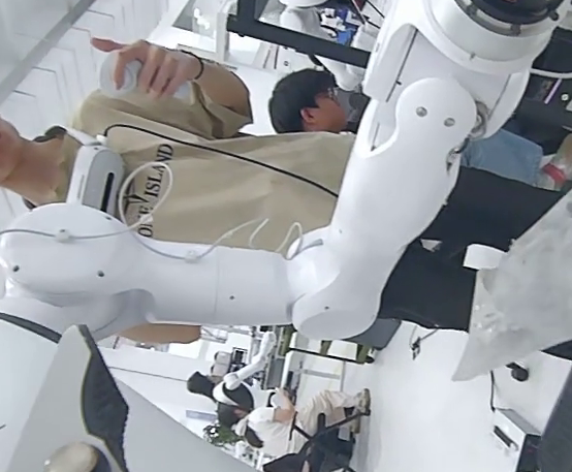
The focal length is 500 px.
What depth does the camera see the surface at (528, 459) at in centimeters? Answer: That's 126.1 cm.
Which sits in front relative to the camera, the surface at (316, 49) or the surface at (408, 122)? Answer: The surface at (408, 122) is closest.
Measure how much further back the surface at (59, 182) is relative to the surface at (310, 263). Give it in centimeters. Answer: Roughly 41.9 cm.
